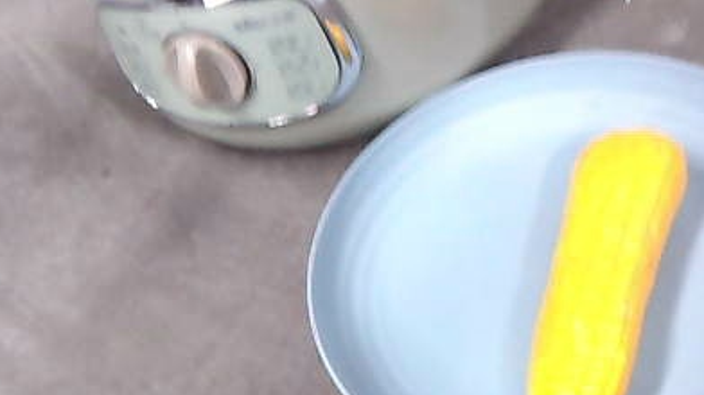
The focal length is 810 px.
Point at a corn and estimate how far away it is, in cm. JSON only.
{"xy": [609, 288], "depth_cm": 28.6}
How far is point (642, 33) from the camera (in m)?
0.385
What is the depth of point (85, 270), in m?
0.436
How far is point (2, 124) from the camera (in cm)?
52.7
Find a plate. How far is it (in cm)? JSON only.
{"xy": [421, 280], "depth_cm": 35.5}
